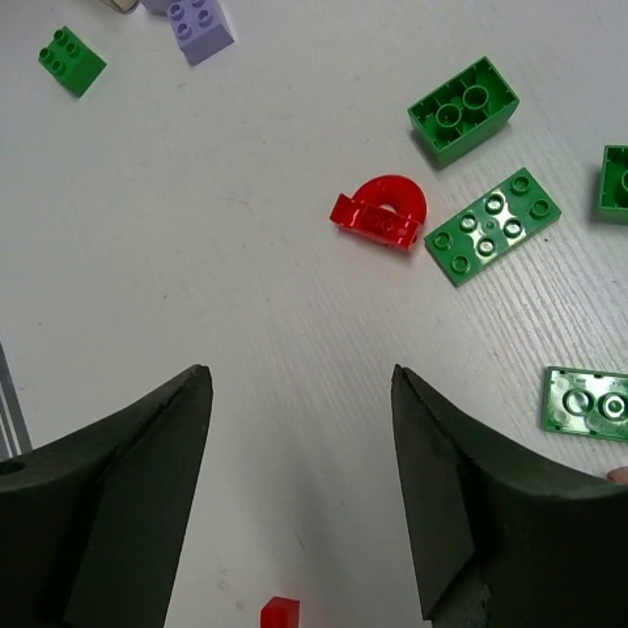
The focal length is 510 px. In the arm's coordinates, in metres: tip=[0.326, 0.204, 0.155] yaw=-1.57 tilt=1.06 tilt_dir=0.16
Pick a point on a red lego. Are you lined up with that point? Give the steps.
Red lego: pixel (361, 215)
Spot straight below the gripper: (380, 390)
Error right in the image ≈ -0.007 m
Error up in the image ≈ 0.094 m
Image right, in the arm's axes = (cos(yaw), sin(yaw)) = (cos(-1.57), sin(-1.57)) = (0.001, -1.000)
Image up, in the arm's axes = (-sin(yaw), cos(yaw)) = (1.000, 0.001)
Move = error right · image right + error up · image up = -0.007 · (0.001, -1.000) + 0.094 · (1.000, 0.001) = (0.094, 0.007) m
New position = tip + move = (0.326, 0.204) + (0.094, 0.007) = (0.420, 0.211) m
Distance to move = √(0.094² + 0.007²) = 0.094 m
Lined up (within 0.02 m)? 0.094 ≥ 0.02, so no
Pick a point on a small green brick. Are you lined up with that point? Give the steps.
Small green brick: pixel (69, 62)
Spot straight below the gripper: (380, 390)
Error right in the image ≈ -0.212 m
Error up in the image ≈ 0.223 m
Image right, in the arm's axes = (cos(yaw), sin(yaw)) = (cos(-1.57), sin(-1.57)) = (0.001, -1.000)
Image up, in the arm's axes = (-sin(yaw), cos(yaw)) = (1.000, 0.001)
Move = error right · image right + error up · image up = -0.212 · (0.001, -1.000) + 0.223 · (1.000, 0.001) = (0.223, 0.212) m
New position = tip + move = (0.326, 0.204) + (0.223, 0.212) = (0.549, 0.416) m
Distance to move = √(0.223² + 0.212²) = 0.308 m
Lined up (within 0.02 m)? 0.308 ≥ 0.02, so no
